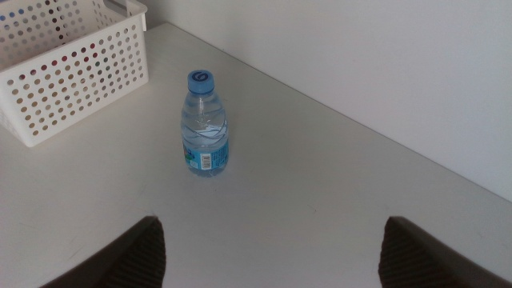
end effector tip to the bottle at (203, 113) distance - 35.2 centimetres
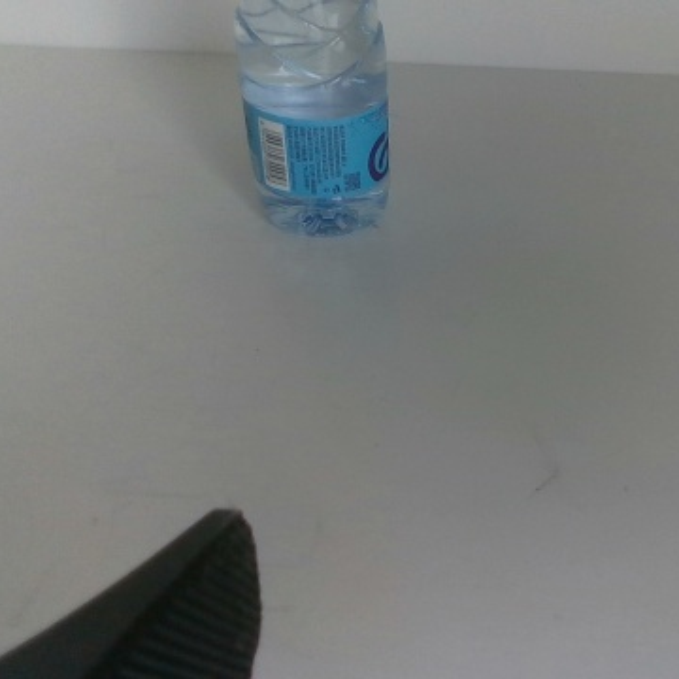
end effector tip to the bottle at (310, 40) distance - 30.3 centimetres
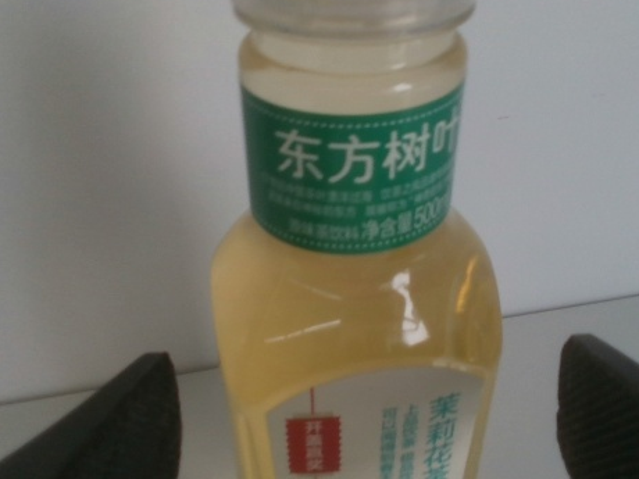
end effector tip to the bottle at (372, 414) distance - 0.7 centimetres
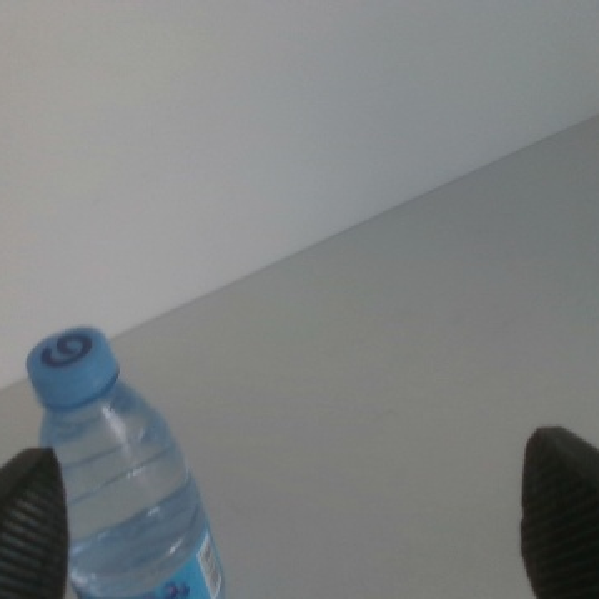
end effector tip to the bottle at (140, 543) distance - 21.4 centimetres
